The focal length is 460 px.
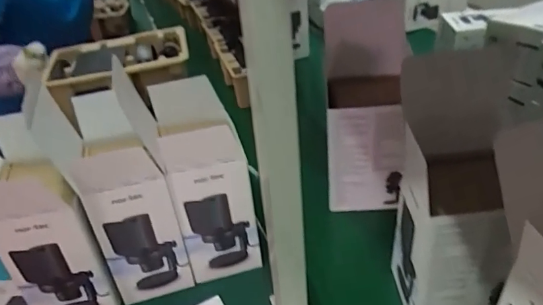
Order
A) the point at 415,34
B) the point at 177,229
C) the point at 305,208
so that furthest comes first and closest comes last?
1. the point at 415,34
2. the point at 305,208
3. the point at 177,229

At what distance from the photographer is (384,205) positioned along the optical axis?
878 mm

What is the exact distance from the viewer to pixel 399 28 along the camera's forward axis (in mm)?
1018

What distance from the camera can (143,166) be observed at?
1.969 feet

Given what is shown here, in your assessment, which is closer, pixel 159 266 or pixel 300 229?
pixel 159 266

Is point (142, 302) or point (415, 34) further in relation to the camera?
point (415, 34)

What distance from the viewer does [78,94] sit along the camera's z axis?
27.36 inches

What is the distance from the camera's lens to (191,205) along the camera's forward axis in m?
0.670

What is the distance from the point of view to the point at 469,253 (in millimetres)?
582

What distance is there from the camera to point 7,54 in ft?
2.715

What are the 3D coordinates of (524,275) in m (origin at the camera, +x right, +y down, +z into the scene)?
(0.253, 0.123, 0.459)

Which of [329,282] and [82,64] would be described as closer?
[82,64]

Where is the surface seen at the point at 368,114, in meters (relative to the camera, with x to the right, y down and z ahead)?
(0.159, -0.063, 0.752)

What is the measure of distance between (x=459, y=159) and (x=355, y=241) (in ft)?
1.181

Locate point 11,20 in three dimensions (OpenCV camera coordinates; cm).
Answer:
(-61.1, -30.9, 107.8)

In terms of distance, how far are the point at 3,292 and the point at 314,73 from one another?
3.157ft

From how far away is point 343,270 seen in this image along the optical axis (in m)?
0.984

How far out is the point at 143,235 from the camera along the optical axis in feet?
2.209

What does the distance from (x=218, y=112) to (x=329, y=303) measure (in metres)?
0.530

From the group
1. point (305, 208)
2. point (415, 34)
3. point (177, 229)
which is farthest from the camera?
point (415, 34)

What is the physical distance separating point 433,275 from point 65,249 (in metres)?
0.499

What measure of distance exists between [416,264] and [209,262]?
1.069ft

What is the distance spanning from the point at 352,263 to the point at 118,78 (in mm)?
603
